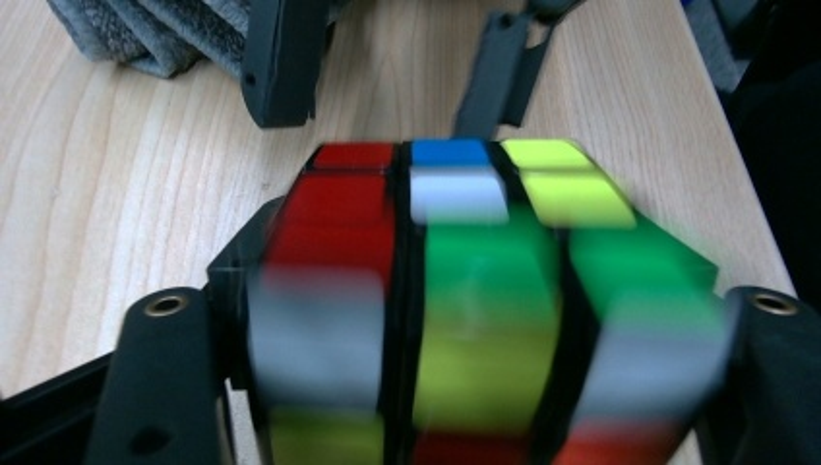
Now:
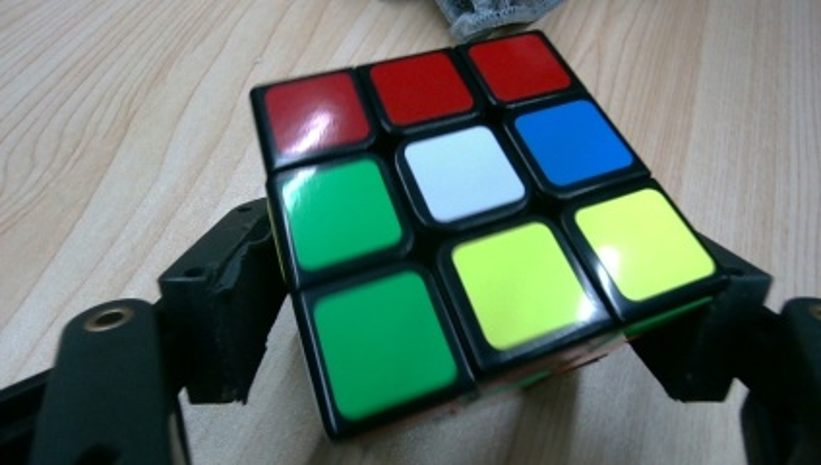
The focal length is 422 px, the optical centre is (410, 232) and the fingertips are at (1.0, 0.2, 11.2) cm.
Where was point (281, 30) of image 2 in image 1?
[71, 149]
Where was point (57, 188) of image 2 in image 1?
out of view
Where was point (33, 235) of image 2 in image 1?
out of view
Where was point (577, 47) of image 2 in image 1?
[372, 65]
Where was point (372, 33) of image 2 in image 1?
[168, 120]
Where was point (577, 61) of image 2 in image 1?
[374, 79]
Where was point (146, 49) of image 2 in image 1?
out of view
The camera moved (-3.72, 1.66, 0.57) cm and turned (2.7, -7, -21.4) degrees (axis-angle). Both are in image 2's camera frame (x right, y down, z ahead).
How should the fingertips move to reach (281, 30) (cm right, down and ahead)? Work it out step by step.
Match in image 1: (71, 149)
Lens distortion: small
Without the rotation = (71, 149) rotated by (-2.7, 7, 21.4) degrees = (195, 77)
Disparity in x = 195 - 281 = -86 px
Pixels from centre = 195 - 410 = -215 px
Depth = (focal length * move right - pixels from centre * move ahead) / disparity = (422 * (-3.72) - (-215) * 0.57) / (-86) = (-1569.84 - (-122.55)) / (-86) = -1447.29 / (-86) = 16.8 cm
Right of the camera = (x - centre x) * depth / focal length = (281 - 410) * 16.8 / 422 = -5.1 cm
Down from the camera = (y - centre y) * depth / focal length = (30 - 232) * 16.8 / 422 = -8.0 cm
From the fingertips = (right, down, depth) - fingertips = (-5.1, -8.0, 16.8) - (1.0, 0.2, 11.2) = (-6.1, -8.2, 5.6) cm
Between the fingers? no
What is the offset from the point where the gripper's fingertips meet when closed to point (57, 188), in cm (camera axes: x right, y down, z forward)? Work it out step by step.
Match in image 1: out of view, so can't triangulate
Depth by eye ~ 12.8 cm
Right of the camera ~ -10.9 cm
Down from the camera ~ -1.3 cm
From the fingertips = (right, down, depth) - fingertips = (-10.9, -1.3, 12.8) - (1.0, 0.2, 11.2) = (-11.9, -1.5, 1.6) cm
Between the fingers? no
